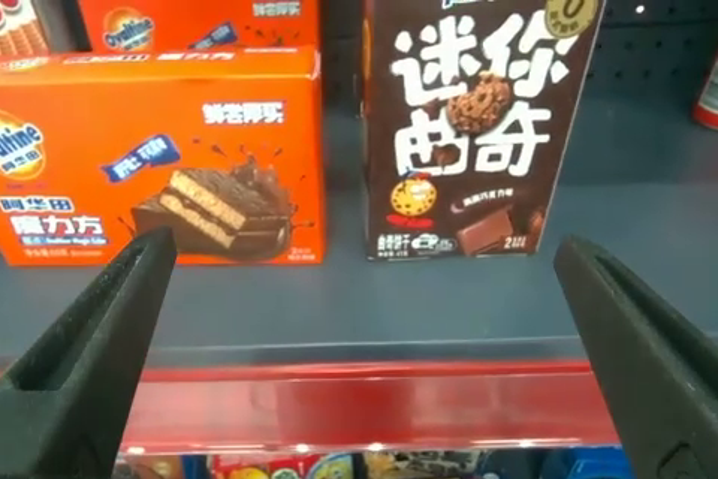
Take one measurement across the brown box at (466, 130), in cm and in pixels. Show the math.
Physical size ≈ 9.1 cm
Endpoints: (367, 130), (570, 130)
Size in pixels = 570 - 367 = 203 px
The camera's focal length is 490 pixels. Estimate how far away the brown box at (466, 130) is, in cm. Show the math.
Depth = focal length · physical size / size in pixels = 490 · 9.1 / 203 = 22.0 cm
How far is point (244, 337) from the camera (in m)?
0.220
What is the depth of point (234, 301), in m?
0.239
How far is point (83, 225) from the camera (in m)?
0.248
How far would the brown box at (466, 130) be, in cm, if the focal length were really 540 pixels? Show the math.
Depth = focal length · physical size / size in pixels = 540 · 9.1 / 203 = 24.2 cm
